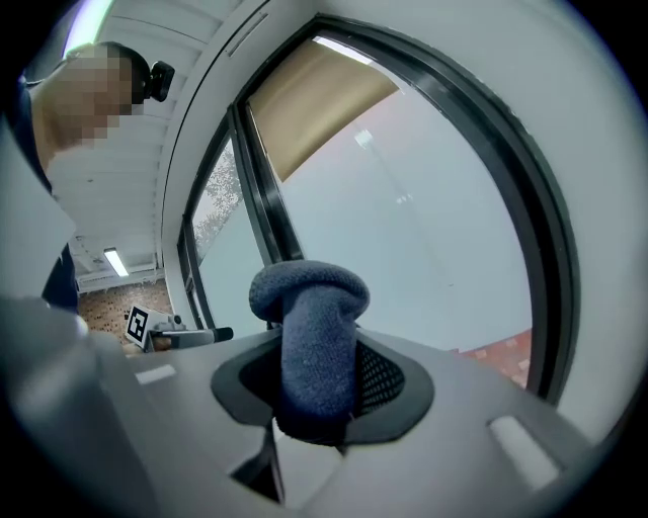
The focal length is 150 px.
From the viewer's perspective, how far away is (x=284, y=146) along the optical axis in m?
0.556

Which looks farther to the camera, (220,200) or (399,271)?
(220,200)

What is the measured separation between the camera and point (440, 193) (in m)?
0.322

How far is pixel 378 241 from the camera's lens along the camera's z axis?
0.436m

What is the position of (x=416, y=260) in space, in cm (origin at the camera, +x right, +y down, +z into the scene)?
(25.5, 1.6, 38.2)

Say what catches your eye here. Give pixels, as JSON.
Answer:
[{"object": "dark blue cloth", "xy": [309, 334]}]

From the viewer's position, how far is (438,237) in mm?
342

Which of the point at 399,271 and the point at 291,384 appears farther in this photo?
the point at 399,271

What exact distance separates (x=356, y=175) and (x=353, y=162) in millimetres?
46

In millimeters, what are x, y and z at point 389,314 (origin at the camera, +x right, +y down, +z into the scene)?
(206, 188, 442)

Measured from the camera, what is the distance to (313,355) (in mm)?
68

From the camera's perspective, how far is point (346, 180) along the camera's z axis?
1.506 ft

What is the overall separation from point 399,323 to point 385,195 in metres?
0.391

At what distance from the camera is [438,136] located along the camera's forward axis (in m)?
0.290

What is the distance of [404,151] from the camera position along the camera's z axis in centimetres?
35.0

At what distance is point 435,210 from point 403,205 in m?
0.088

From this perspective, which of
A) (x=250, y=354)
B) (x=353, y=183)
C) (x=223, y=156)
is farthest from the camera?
(x=223, y=156)

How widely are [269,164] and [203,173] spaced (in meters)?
1.165
